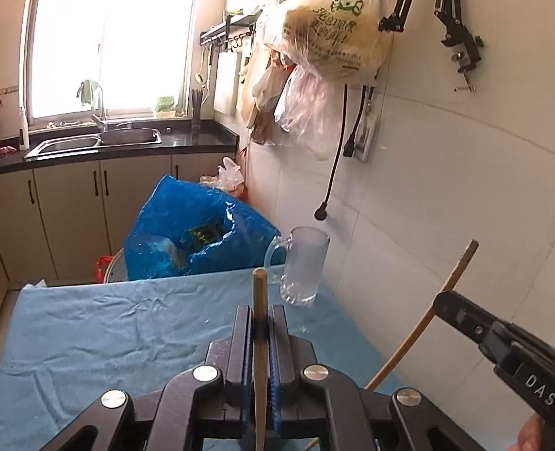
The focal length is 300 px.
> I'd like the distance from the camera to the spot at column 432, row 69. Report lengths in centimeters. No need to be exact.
46 cm or so.
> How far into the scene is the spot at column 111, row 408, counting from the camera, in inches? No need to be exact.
Depth: 2 in.
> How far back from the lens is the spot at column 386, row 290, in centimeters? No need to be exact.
I'd say 65 cm.
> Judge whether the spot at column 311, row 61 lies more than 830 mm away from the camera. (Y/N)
N
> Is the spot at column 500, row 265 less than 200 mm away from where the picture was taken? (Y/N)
N
